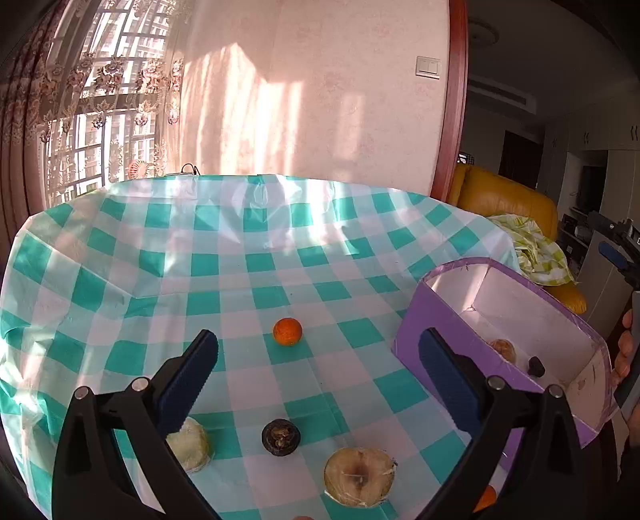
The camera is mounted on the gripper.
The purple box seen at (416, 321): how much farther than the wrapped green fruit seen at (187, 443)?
5.2 inches

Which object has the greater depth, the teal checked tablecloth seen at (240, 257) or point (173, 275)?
the teal checked tablecloth seen at (240, 257)

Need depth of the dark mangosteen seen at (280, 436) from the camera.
7.2 inches

